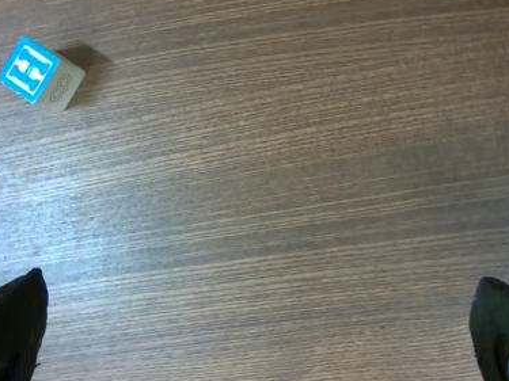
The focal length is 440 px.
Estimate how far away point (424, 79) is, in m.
0.251
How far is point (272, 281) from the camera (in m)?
0.251
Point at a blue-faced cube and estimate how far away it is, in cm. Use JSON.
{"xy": [41, 76], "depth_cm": 25.0}
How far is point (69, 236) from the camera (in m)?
0.270
